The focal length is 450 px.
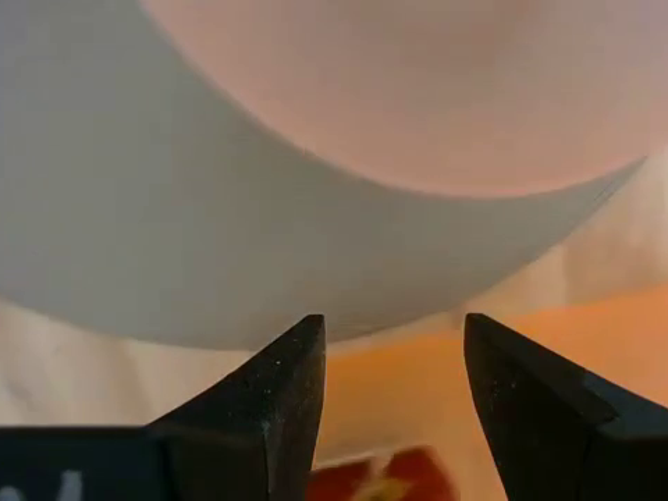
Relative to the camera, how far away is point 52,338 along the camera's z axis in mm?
180

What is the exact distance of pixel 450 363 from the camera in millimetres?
187

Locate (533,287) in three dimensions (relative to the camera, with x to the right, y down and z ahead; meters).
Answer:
(0.089, 0.016, 0.196)

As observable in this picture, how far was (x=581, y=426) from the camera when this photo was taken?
59 millimetres

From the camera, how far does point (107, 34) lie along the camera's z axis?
0.150 meters

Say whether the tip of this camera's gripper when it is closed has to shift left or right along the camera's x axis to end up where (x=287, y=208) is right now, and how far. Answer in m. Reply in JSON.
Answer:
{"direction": "left", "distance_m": 0.033}

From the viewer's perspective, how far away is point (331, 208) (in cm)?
17.4

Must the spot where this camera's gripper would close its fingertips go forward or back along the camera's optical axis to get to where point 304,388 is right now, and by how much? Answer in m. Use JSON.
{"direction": "back", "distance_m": 0.030}

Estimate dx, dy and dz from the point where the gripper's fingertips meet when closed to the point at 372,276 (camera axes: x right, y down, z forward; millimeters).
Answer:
(0, -9, 75)

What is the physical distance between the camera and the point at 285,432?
0.222ft

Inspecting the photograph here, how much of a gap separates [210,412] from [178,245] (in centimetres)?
12.1

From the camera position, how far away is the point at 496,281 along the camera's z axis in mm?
191

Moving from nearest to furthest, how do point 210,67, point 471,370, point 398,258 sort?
point 471,370
point 210,67
point 398,258

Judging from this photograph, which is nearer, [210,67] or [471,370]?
[471,370]

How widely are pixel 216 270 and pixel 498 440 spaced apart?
4.84 inches

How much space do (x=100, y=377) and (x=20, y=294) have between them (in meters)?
0.045

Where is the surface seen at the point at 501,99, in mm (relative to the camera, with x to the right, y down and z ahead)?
(64, -58, 169)

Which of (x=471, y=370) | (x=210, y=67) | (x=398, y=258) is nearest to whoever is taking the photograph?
(x=471, y=370)

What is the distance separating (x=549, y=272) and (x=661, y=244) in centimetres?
5.6

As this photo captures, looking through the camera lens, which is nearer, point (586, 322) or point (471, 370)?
point (471, 370)

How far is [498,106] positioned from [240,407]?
5.98 inches

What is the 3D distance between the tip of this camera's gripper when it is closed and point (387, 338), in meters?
0.087

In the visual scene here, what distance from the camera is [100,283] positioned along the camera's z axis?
173 mm

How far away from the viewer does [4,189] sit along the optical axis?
160 mm

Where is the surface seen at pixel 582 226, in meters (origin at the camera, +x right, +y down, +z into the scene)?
(0.108, -0.011, 0.190)

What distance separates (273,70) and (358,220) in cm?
6.2
